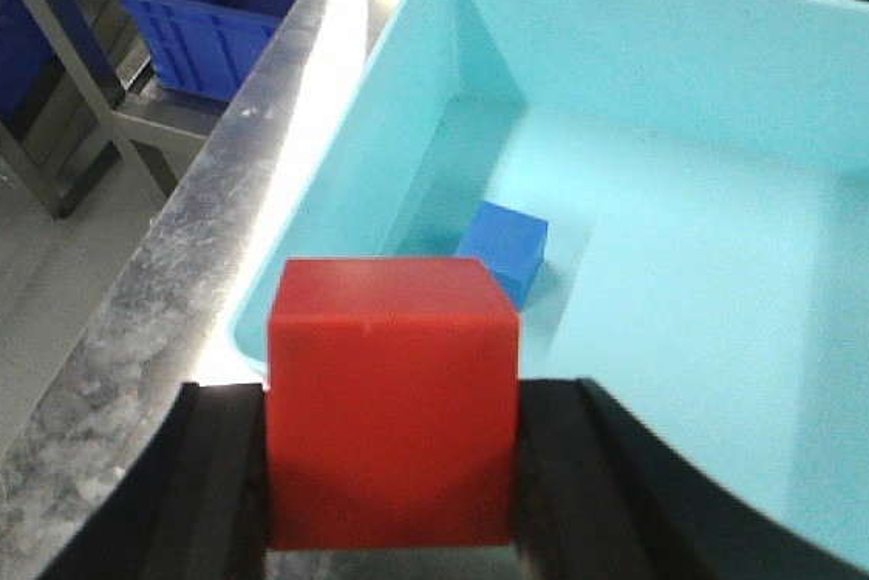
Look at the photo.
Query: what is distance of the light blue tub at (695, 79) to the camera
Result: 380 mm
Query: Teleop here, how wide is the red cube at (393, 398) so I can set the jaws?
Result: 34 mm
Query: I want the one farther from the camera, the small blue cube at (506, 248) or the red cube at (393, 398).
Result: the small blue cube
